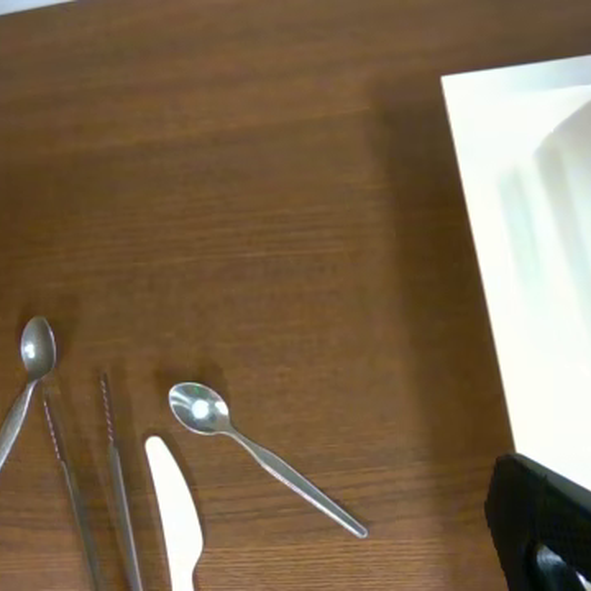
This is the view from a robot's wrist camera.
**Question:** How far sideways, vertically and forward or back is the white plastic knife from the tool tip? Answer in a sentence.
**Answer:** To bring the fingertips to the white plastic knife, the gripper must move 0.038 m left, 0.186 m down and 0.163 m forward.

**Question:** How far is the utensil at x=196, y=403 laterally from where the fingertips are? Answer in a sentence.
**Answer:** I need to move sideways to line up with the utensil at x=196, y=403, and the move is 0.028 m left.

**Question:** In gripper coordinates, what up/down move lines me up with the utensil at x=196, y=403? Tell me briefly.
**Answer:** It's 0.132 m down.

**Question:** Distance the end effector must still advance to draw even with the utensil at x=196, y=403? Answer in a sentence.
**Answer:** Along the gripper's pointing direction, the utensil at x=196, y=403 lies ahead of the fingertips by 0.198 m.

